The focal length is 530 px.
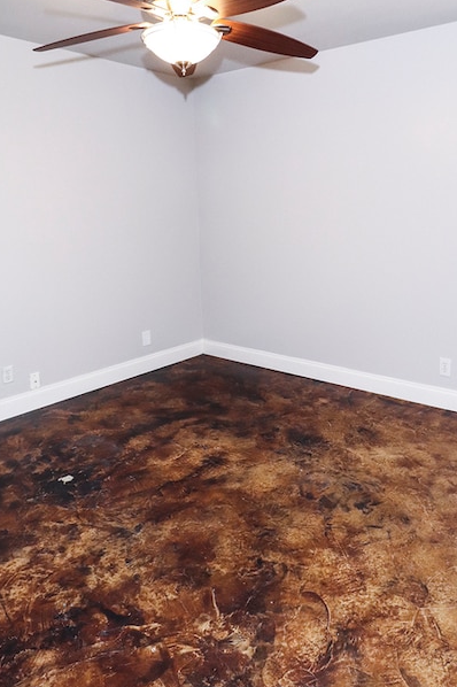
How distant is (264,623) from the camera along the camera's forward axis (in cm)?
205

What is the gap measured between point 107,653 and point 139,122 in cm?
372

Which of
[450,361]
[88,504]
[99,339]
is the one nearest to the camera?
[88,504]

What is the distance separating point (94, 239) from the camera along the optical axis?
419cm

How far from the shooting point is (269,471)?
10.2 feet

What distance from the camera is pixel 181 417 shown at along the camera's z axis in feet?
12.7

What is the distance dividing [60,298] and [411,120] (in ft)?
9.37

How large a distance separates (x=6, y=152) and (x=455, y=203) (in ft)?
10.00

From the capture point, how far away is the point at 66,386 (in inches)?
167

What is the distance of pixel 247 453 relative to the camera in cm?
333

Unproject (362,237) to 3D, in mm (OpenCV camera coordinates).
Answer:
(1014, -811, 3897)

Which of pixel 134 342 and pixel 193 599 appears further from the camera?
pixel 134 342

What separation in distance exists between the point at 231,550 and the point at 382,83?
10.2 feet

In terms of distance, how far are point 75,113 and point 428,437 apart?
11.1 feet

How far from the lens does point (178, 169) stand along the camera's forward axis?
4685 millimetres

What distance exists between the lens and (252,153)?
4.39 metres

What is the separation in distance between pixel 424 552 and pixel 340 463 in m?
0.83

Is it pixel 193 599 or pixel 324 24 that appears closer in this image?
pixel 193 599

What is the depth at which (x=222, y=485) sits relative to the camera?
2987 millimetres

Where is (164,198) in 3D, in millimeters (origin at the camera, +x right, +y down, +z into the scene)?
(-561, -1297, 4632)

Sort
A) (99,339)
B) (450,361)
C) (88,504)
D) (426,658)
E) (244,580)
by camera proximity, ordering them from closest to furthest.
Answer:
(426,658)
(244,580)
(88,504)
(450,361)
(99,339)

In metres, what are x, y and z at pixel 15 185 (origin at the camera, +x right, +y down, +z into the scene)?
(-1.46, -1.10, 3.66)

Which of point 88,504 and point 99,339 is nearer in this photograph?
point 88,504
